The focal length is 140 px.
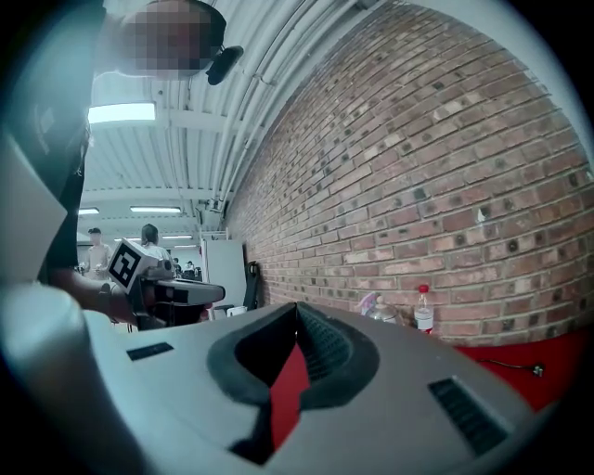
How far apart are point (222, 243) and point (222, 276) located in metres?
0.43

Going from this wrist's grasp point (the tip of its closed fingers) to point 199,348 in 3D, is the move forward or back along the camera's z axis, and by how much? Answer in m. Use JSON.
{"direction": "back", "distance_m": 0.067}

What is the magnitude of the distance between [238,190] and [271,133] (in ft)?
4.47

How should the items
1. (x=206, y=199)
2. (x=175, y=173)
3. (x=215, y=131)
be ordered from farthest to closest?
(x=206, y=199)
(x=175, y=173)
(x=215, y=131)

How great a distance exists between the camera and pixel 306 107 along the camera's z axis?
31.18 inches

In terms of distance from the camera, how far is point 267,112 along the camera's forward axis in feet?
3.63

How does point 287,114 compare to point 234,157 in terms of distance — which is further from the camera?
point 234,157

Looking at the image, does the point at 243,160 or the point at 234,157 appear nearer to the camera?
the point at 234,157

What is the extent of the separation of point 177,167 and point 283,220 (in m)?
2.31

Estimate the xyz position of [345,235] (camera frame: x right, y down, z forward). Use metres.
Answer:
(0.225, -0.004, 0.627)

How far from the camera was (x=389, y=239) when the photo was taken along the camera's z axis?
0.47 m

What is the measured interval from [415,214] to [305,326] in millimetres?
510

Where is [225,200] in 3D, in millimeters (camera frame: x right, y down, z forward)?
(-1441, -707, 2597)

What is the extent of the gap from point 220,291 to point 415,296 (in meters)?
0.57

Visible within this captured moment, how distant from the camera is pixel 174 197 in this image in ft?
7.77

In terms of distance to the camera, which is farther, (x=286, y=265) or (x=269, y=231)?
(x=269, y=231)

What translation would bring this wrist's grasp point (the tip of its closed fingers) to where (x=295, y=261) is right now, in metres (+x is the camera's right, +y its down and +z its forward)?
(-0.002, 0.122, 0.857)

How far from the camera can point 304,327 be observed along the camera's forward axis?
85 millimetres

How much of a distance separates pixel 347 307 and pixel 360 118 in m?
0.90

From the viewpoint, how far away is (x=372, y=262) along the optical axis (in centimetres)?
52.2

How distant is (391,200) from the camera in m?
0.45

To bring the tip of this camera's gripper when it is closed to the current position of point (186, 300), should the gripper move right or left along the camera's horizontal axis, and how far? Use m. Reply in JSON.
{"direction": "left", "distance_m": 0.153}

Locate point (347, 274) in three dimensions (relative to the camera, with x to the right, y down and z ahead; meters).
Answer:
(0.236, 0.178, 0.621)

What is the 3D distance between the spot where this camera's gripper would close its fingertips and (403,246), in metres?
0.50

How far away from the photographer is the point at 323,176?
2.373ft

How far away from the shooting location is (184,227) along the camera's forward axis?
11.286ft

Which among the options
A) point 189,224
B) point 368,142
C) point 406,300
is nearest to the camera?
point 406,300
